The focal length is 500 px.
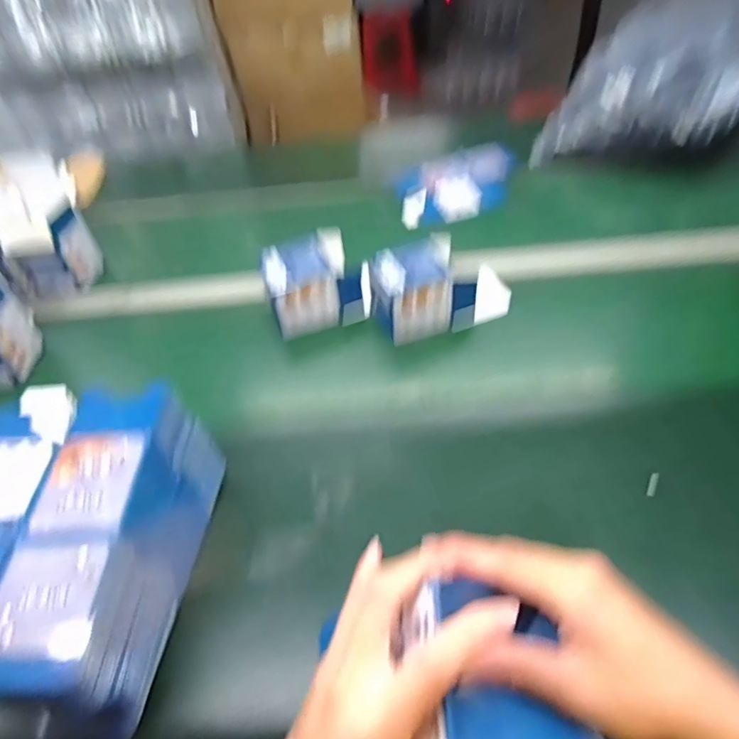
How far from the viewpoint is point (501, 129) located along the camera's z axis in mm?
2320

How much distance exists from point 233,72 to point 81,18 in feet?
1.505

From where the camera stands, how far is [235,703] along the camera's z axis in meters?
0.412

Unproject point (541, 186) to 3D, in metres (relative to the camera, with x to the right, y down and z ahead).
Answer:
(0.318, -0.339, 0.928)

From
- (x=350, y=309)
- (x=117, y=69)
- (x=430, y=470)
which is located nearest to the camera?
(x=430, y=470)

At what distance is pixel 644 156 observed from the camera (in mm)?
880

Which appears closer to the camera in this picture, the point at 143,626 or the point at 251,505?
the point at 143,626

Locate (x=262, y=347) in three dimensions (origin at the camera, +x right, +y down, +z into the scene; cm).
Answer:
(-23.4, -4.7, 109.7)

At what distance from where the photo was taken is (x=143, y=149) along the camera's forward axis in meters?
1.202

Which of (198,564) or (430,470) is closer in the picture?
(198,564)

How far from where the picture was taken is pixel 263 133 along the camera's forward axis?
1462mm

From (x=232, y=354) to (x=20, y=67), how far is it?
730mm

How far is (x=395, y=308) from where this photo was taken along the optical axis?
0.630 metres

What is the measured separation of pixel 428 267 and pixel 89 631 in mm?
521

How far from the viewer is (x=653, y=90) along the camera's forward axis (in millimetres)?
812

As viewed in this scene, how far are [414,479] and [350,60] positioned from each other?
52.68 inches

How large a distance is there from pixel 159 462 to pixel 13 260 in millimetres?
522

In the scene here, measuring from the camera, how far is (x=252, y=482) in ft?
1.716

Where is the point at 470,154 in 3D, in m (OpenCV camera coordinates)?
(0.192, -0.407, 0.947)

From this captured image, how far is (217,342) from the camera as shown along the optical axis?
100.0cm

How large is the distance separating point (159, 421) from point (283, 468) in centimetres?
14.1

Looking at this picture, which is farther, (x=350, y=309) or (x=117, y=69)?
(x=117, y=69)

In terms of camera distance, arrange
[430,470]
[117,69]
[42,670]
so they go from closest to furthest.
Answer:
[42,670] → [430,470] → [117,69]
